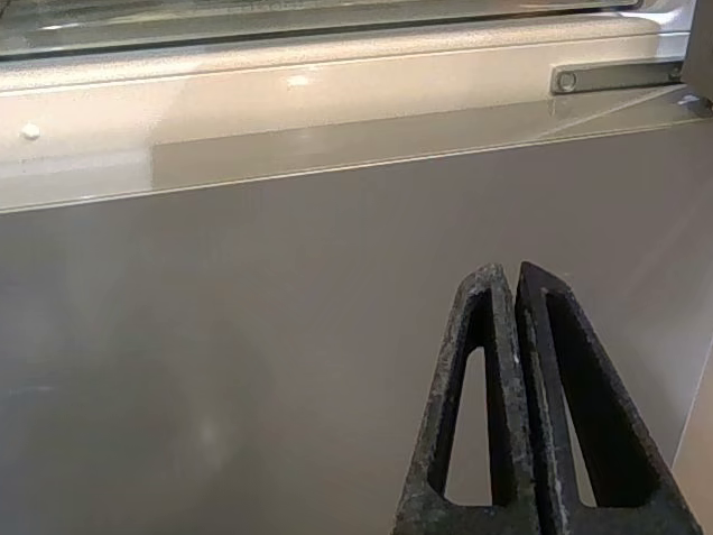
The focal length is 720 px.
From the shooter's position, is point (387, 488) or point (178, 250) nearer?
point (178, 250)

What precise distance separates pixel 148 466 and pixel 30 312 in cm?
14.9

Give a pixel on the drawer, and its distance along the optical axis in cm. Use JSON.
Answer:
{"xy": [237, 11], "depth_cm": 44.5}

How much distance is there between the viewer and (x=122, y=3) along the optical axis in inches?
17.09

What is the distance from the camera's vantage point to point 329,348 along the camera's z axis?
49.3cm

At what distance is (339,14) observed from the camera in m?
0.45

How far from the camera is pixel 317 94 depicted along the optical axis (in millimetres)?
461

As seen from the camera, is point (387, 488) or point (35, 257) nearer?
point (35, 257)

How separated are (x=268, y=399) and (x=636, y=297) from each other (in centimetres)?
27.7

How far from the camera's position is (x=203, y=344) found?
47.4 centimetres

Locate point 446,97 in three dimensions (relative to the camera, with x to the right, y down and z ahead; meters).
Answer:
(0.059, -0.110, 0.474)

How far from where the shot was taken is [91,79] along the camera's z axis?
0.44 m

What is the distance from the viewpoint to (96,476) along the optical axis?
0.52 m

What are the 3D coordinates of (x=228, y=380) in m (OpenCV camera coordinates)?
(-0.085, 0.076, 0.495)

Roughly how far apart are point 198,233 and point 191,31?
4.62 inches

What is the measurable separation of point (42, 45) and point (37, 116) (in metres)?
0.04

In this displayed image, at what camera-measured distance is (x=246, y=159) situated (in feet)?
1.42
